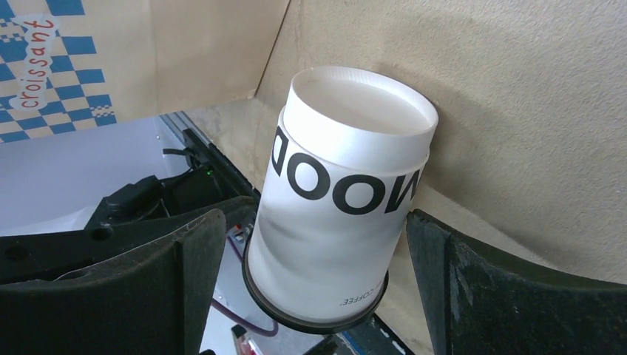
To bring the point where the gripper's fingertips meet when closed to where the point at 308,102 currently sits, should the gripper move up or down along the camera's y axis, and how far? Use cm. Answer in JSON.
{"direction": "up", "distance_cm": 4.4}

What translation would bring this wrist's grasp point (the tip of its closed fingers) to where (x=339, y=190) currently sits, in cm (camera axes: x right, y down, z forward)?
(0.9, -1.2, -3.0)

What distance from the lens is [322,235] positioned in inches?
5.20

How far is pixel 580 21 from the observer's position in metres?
0.094

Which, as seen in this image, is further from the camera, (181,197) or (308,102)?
(181,197)

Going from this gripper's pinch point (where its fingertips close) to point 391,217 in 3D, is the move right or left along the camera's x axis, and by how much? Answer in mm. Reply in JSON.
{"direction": "right", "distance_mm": 32}

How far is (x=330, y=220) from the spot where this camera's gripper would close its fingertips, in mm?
23

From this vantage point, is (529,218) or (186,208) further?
(186,208)

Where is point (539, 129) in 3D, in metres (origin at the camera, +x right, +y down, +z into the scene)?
(0.078, -0.019, 0.113)

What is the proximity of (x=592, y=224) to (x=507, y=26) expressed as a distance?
0.076 m

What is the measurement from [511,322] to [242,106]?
27.4cm

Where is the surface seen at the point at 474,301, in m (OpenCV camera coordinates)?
(0.041, 0.032, 0.085)

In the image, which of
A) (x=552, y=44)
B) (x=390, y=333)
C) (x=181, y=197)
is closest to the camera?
(x=552, y=44)

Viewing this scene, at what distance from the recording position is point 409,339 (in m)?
0.236

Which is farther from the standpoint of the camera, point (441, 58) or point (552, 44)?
point (441, 58)

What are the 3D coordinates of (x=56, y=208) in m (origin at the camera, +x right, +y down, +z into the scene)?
(-0.493, 0.047, 0.594)

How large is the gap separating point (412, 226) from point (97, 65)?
17.8 centimetres

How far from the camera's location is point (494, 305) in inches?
2.99

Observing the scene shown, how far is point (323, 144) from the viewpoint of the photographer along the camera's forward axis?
0.115 metres

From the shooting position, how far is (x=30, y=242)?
14.9cm

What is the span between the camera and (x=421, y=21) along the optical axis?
13.1 centimetres

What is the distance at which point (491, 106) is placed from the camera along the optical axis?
12.3cm

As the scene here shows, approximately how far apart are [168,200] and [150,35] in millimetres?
239

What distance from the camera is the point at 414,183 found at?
133mm

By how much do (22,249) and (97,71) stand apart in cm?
9.5

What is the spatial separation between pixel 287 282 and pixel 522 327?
0.103 m

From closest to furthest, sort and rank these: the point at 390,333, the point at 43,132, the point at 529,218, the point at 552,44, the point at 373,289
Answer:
1. the point at 552,44
2. the point at 529,218
3. the point at 373,289
4. the point at 43,132
5. the point at 390,333
